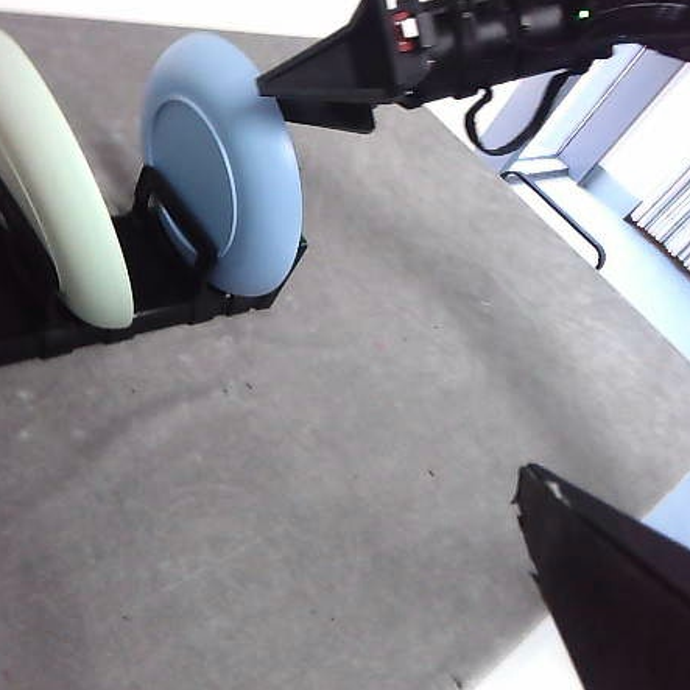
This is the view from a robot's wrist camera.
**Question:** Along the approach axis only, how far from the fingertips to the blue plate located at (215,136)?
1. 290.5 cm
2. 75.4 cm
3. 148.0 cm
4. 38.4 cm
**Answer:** 4. 38.4 cm

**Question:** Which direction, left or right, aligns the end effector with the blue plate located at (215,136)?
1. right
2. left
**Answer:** 2. left

